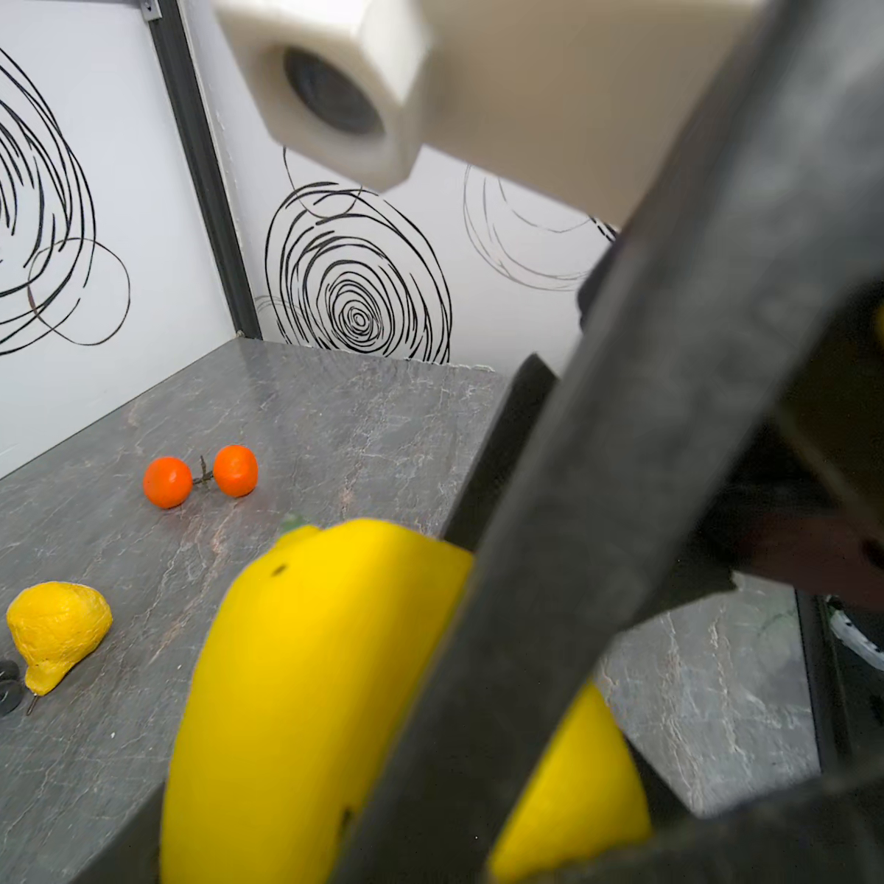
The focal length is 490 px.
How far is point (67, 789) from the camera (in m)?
0.270
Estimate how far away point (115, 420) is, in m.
0.598
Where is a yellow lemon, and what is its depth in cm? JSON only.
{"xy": [60, 615], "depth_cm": 30.9}
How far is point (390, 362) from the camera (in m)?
0.648
